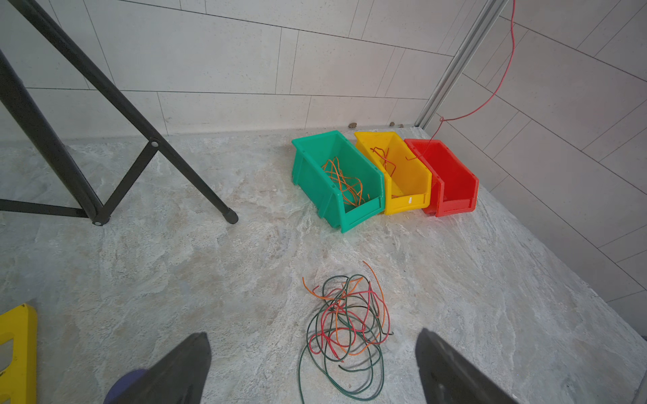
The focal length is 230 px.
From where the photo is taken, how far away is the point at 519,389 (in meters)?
0.324

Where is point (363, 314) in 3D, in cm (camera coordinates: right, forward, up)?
(7.2, 33.3, -14.2)

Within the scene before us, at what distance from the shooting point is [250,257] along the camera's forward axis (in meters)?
0.344

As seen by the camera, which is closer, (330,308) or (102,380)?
(102,380)

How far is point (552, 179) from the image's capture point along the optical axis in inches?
21.75

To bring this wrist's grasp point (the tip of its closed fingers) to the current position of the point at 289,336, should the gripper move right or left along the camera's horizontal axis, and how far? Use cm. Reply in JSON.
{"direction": "left", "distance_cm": 3.2}

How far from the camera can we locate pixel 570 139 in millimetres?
518

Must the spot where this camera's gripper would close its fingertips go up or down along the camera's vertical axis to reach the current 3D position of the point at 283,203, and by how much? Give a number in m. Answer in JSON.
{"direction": "up", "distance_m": 0.064}

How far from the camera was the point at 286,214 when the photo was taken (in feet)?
1.344

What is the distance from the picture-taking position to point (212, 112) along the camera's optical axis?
49.2 cm

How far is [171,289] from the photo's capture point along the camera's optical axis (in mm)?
291

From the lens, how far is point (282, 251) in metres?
0.363

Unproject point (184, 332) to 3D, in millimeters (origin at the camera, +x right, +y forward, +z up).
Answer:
(-153, 267, -133)

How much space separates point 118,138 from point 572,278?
3.212 feet

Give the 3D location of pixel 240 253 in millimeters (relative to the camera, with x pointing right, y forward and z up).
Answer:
(-113, 343, -59)

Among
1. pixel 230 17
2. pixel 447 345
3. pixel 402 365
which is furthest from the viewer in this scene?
pixel 230 17

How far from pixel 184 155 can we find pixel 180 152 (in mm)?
13

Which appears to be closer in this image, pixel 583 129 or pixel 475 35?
pixel 583 129

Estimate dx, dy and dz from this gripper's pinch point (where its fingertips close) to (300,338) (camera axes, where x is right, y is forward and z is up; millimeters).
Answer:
(-19, 199, -104)

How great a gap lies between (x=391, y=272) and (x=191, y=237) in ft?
1.077

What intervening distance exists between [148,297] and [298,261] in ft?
0.650

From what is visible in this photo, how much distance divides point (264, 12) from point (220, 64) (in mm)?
121

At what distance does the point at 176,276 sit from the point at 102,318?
7.9 centimetres

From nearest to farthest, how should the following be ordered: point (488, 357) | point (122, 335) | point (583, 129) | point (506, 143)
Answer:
point (122, 335)
point (488, 357)
point (583, 129)
point (506, 143)

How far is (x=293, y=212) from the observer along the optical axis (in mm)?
416

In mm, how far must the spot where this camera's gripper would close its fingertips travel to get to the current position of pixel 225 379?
222

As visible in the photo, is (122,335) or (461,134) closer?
(122,335)
